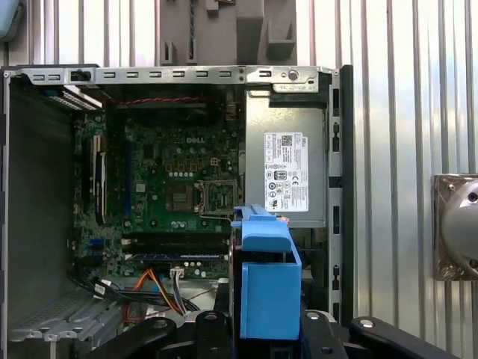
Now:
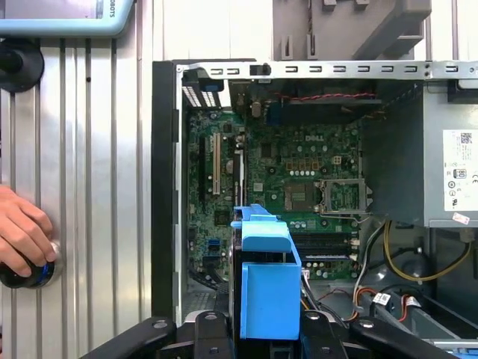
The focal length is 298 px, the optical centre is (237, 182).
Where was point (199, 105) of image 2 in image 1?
[78, 108]
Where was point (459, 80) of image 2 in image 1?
[273, 84]
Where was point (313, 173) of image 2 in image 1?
[191, 174]
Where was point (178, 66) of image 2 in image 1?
[5, 71]
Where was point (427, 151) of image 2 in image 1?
[249, 153]
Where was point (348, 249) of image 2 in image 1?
[228, 249]
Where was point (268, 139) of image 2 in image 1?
[150, 141]
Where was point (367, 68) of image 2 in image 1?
[182, 73]
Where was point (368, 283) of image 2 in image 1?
hidden
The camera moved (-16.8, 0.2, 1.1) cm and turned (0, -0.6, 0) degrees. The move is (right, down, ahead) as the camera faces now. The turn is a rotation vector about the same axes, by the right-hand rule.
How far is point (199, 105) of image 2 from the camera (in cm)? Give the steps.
In image 1: (78, 108)
Lens distortion: small
Without the rotation = (78, 108) rotated by (0, 0.6, 0) degrees = (82, 108)
Disparity in x = 82 - 199 = -117 px
Pixels from centre = 82 - 237 = -155 px
Depth = (focal length · move right - pixels from centre · move ahead) / disparity = (298 · (-16.8) - (-155) · 1.1) / (-117) = (-5006.4 - (-170.5)) / (-117) = -4835.9 / (-117) = 41.3 cm
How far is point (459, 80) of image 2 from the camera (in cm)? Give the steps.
In image 1: (273, 84)
Lens distortion: small
Without the rotation = (273, 84) rotated by (0, 0.6, 0) degrees = (276, 84)
Disparity in x = 276 - 459 = -183 px
Pixels from centre = 276 - 237 = 39 px
Depth = (focal length · move right - pixels from centre · move ahead) / disparity = (298 · (-16.8) - 39 · 1.1) / (-183) = (-5006.4 - 42.9) / (-183) = -5049.3 / (-183) = 27.6 cm
